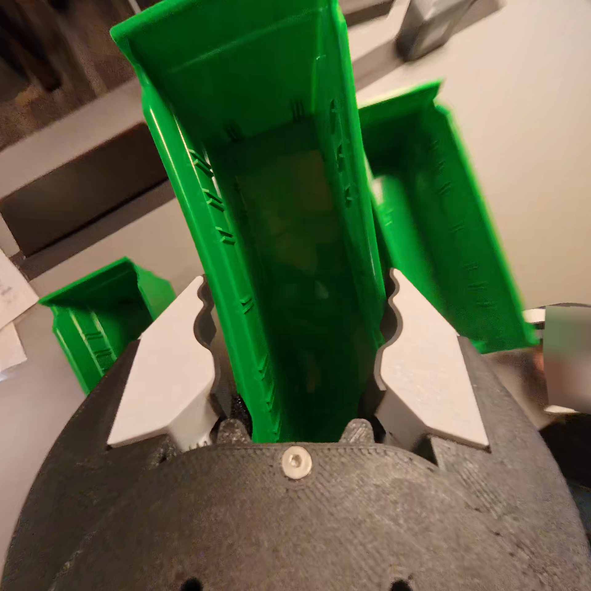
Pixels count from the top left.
Q: how about the surface at (366, 97), is it farther than 0.8 m from the camera
[A] No
[B] Yes
A: A
Q: Please tell me the depth of the narrow green bin at pixel (265, 198) as seen from the camera.
[A] 0.21 m
[B] 0.31 m
[C] 0.15 m
A: A
Q: Depth of the table at pixel (79, 250) from the viewer?
[A] 0.17 m
[B] 0.37 m
A: B
Q: Give me the range from the camera to the surface at (539, 275).
[A] 0.08 m
[B] 0.23 m
[C] 0.14 m
[D] 0.37 m
A: D
